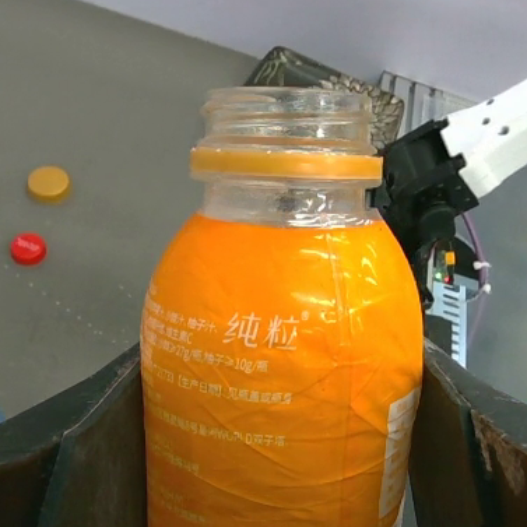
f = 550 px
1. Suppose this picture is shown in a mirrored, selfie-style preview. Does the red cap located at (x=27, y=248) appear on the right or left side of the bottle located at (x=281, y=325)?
right
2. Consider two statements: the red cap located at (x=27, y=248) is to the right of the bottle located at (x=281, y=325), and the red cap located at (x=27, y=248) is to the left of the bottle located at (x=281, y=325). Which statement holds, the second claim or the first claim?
the second claim
